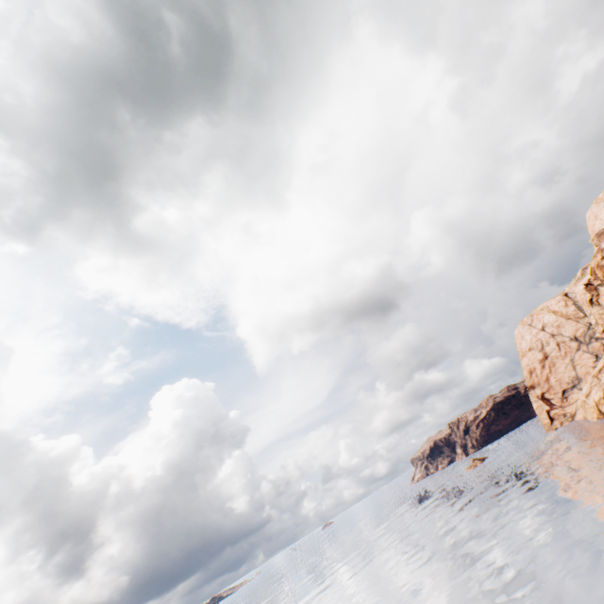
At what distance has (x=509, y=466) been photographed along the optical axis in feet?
228

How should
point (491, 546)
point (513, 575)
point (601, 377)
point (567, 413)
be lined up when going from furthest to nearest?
1. point (567, 413)
2. point (601, 377)
3. point (491, 546)
4. point (513, 575)

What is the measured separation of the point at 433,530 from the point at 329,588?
1018 inches

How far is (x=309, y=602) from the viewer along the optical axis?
204 ft

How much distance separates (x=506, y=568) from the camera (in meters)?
29.2

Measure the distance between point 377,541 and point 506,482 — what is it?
3991 centimetres

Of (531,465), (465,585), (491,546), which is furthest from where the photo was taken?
(531,465)

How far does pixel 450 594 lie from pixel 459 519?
2752 centimetres

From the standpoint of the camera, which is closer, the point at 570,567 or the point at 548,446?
the point at 570,567

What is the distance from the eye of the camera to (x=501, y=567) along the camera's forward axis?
29.9 meters

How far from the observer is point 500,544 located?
34.9 m

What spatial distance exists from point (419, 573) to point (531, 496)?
755 inches

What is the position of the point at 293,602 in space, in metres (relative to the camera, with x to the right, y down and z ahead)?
(-2.11, 70.67, 71.00)

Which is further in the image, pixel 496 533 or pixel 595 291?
pixel 595 291

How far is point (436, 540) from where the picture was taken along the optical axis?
50.4 m

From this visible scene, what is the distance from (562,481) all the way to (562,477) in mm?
1953

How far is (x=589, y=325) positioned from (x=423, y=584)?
79.0 m

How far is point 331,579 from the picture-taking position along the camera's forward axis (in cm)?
6912

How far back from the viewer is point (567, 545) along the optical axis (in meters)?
26.8

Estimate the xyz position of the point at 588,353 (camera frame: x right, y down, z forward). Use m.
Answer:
(75.52, 13.56, 79.62)

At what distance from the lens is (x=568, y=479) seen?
40.8m

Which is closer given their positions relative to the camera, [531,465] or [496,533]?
[496,533]

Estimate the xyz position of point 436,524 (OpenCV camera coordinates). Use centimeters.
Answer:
(2673, 4418, 6003)
